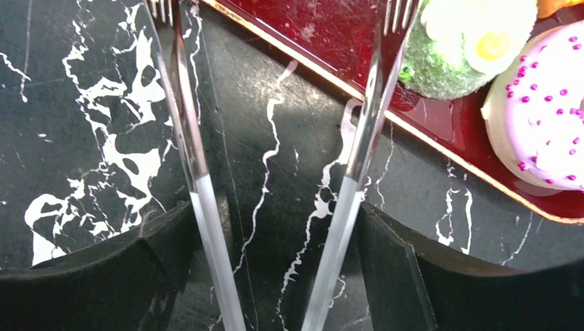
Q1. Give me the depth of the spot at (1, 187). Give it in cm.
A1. 14.9

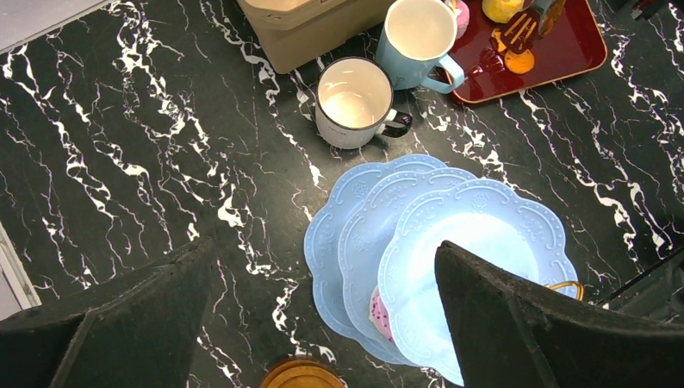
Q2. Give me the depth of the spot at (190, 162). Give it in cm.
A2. 49.1

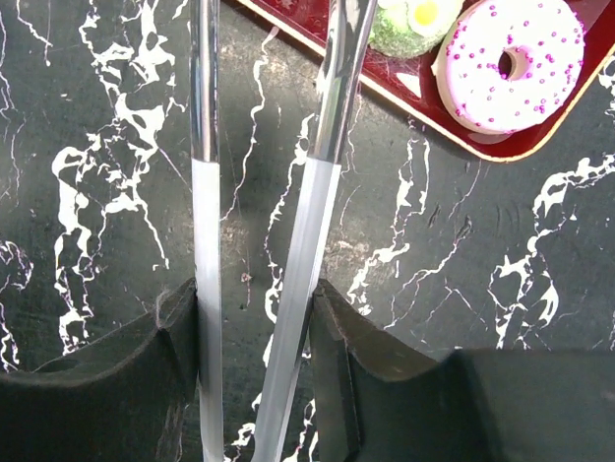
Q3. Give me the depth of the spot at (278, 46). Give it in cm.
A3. 23.2

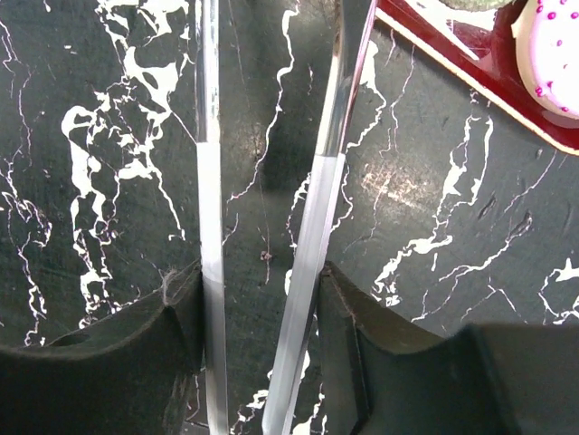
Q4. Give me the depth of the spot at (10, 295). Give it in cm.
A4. 26.3

